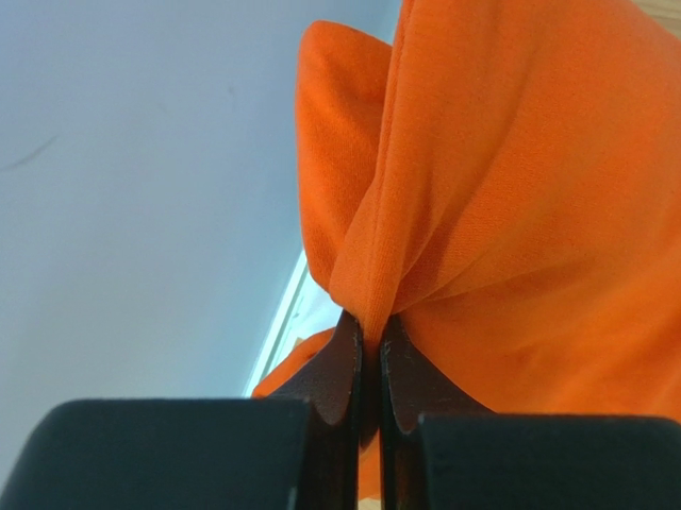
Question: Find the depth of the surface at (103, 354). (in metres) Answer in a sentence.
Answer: From the viewpoint of this photo, the surface at (103, 354) is 0.321m away.

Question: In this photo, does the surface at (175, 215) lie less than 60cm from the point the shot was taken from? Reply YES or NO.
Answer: YES

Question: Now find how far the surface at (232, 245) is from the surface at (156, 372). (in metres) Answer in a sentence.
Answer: The direct distance between the surface at (156, 372) and the surface at (232, 245) works out to 0.114m.

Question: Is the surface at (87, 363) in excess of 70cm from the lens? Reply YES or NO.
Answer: NO

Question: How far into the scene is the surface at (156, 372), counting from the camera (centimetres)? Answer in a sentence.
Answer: The estimated depth of the surface at (156, 372) from the camera is 36.1cm.

